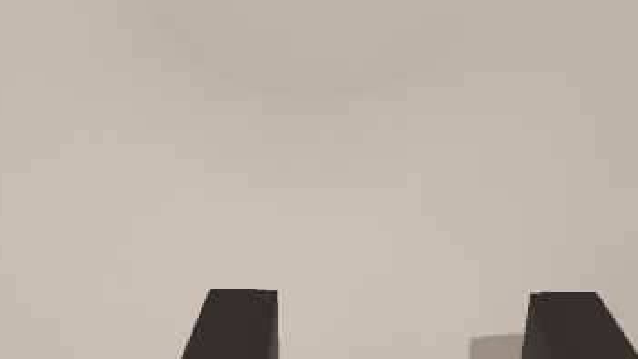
Question: How far is the bowl at pixel (320, 101) from where the picture was taken? Answer in mm. Answer in a sentence.
Answer: That's 143 millimeters.

Question: How far does the camera sit from the spot at (423, 118)? Answer in mm. Tell me briefly.
Answer: Close to 144 millimeters.

Question: Along the viewing direction, how far away is the spot at (125, 249)? Answer in mm. Tell me briefly.
Answer: 140 millimeters, roughly.

Question: distance the bowl at pixel (320, 101) and the spot at (465, 275)
Answer in mm. Tell me briefly.
Answer: About 40 millimeters.

Question: distance camera the spot at (539, 260)
Answer in mm. Tell me briefly.
Answer: Roughly 138 millimeters.

Question: Compute the depth of the spot at (114, 278) in camera coordinates. Answer in mm. Tell me briefly.
Answer: 138 millimeters, roughly.

Question: What's the distance from my viewpoint to the spot at (416, 60)? Answer in mm. Tell me briefly.
Answer: Roughly 140 millimeters from the viewpoint.

